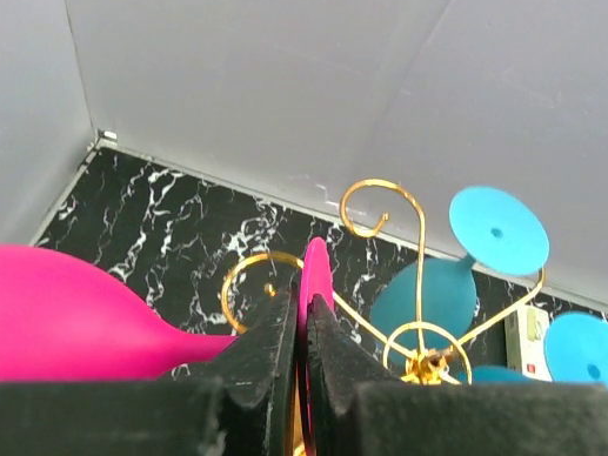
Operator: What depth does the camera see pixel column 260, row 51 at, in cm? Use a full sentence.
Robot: In camera coordinates, pixel column 260, row 51 has a depth of 55.3 centimeters.
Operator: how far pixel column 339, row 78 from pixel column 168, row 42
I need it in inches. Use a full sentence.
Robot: A string stretched from pixel column 339, row 78 to pixel column 168, row 42 would measure 8.4 inches.
